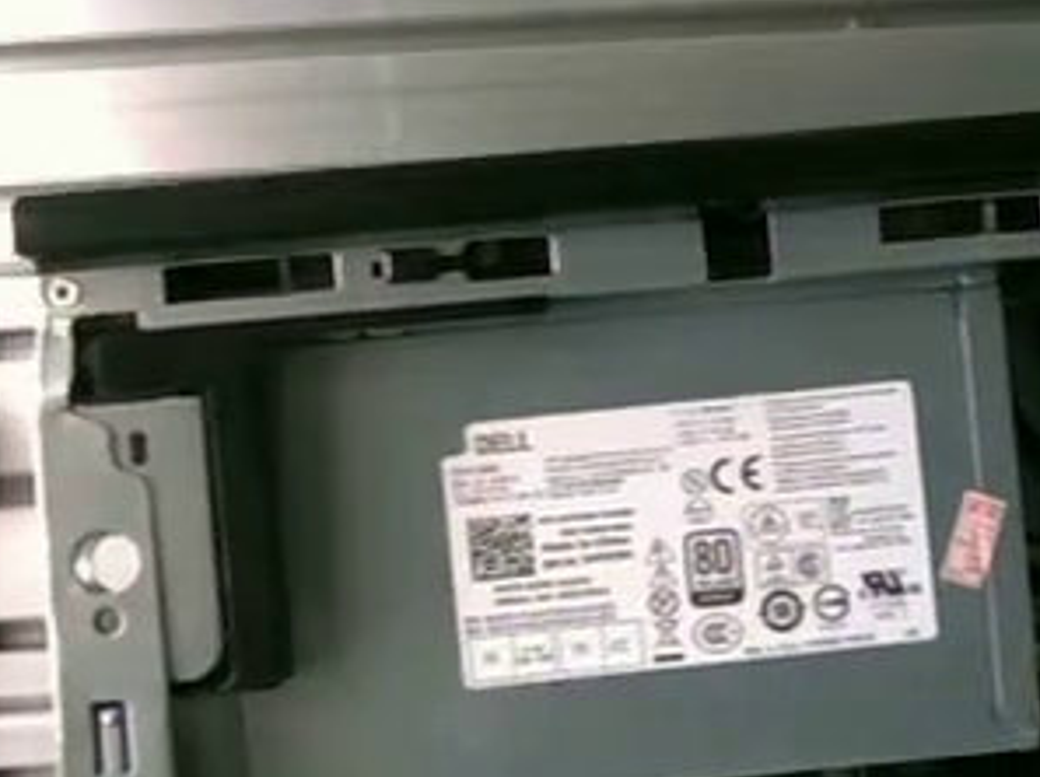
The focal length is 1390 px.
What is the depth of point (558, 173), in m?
0.214
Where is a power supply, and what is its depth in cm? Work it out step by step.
Position in the image: (621, 579)
Endpoints: (229, 565), (1014, 490)
Size in pixels = sqrt((1014 - 229)**2 + (565 - 490)**2) = 789 px
True size ~ 12.7 cm
Distance = focal length * true size / size in pixels = 1390 * 12.7 / 789 = 22.4 cm
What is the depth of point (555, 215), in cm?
21.5
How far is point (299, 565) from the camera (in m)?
0.223
